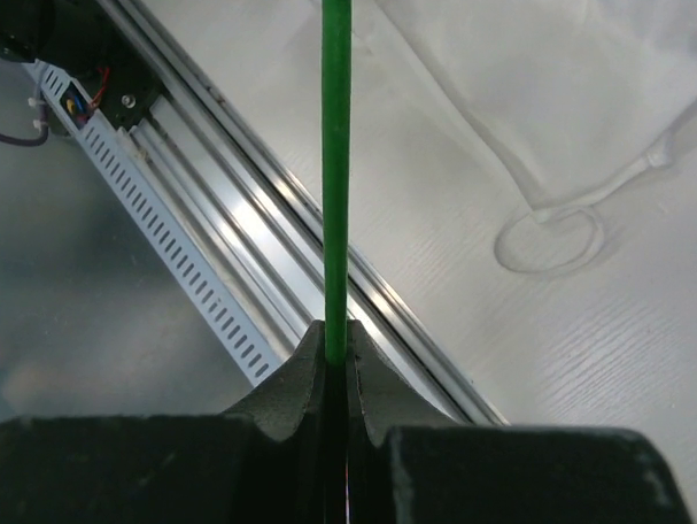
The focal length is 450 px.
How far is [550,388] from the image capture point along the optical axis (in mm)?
319

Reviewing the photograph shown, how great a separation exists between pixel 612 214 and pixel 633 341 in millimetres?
87

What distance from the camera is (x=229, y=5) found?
16.33 inches

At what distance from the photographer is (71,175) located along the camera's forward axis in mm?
494

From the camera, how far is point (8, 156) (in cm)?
53.6

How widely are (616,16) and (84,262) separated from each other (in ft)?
1.721

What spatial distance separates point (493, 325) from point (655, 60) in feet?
0.640

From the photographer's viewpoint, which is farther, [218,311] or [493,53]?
[218,311]

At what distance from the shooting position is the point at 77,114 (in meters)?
0.488

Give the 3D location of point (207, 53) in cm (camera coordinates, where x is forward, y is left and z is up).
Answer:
(42.5, 13.4, 19.8)

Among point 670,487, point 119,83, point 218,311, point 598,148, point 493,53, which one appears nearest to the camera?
point 670,487

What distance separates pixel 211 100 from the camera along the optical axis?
0.424 metres

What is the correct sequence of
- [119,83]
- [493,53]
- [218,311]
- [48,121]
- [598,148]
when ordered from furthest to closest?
1. [48,121]
2. [119,83]
3. [218,311]
4. [493,53]
5. [598,148]

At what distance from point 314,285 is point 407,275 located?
8.2 centimetres

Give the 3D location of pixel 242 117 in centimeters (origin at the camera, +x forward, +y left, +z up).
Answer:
(41.2, 9.7, 13.2)

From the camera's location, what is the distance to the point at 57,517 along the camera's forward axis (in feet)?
0.097

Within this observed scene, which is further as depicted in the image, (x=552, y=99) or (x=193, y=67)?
(x=193, y=67)

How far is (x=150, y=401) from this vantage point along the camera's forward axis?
1.498 ft

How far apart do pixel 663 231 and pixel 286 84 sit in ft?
1.021

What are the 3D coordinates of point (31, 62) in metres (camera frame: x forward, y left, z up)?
(0.401, 0.284, 0.179)

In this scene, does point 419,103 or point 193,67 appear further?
point 193,67

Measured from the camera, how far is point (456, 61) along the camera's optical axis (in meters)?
0.337

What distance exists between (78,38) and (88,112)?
7.8 centimetres
